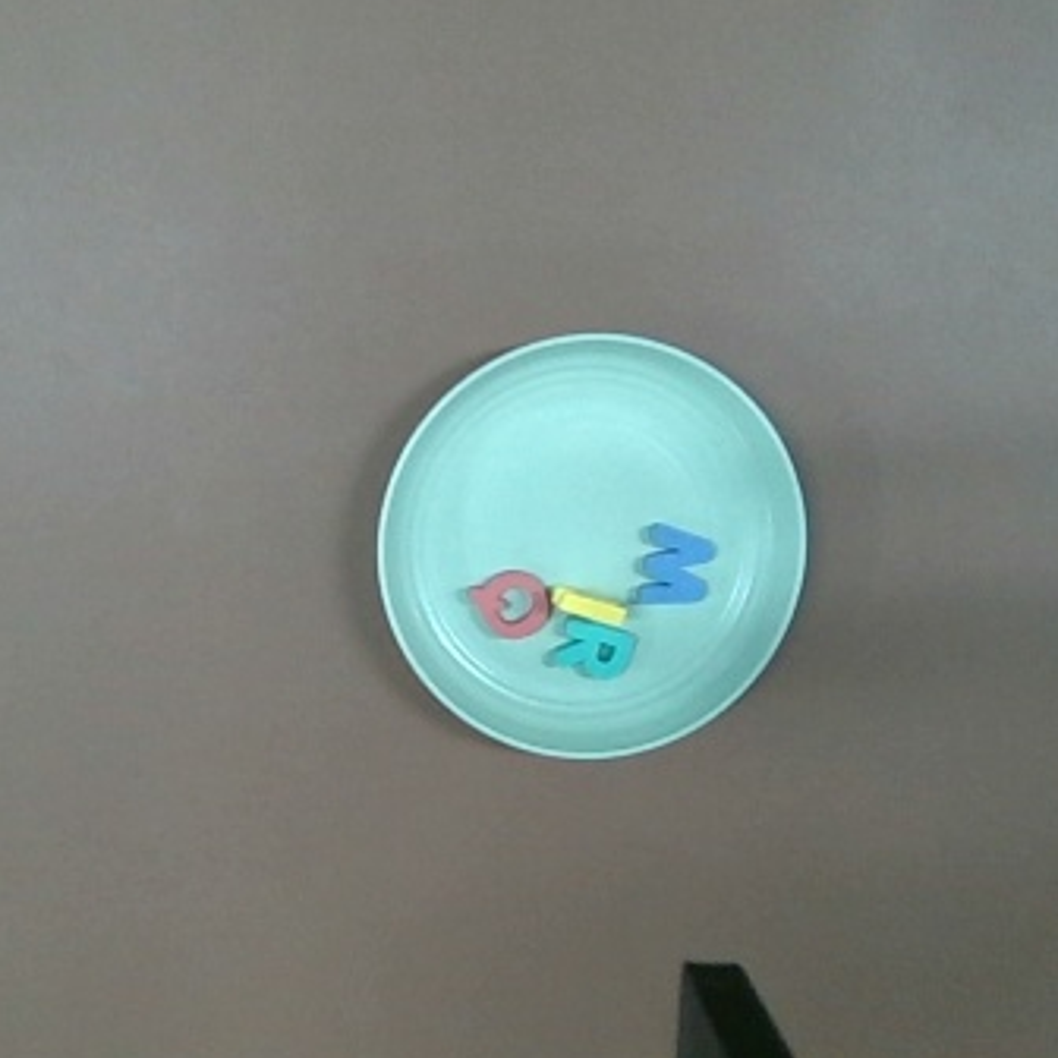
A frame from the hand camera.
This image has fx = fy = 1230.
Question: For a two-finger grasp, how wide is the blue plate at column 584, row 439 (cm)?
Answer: about 19.9 cm

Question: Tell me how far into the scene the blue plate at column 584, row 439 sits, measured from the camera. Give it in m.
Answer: about 0.578 m

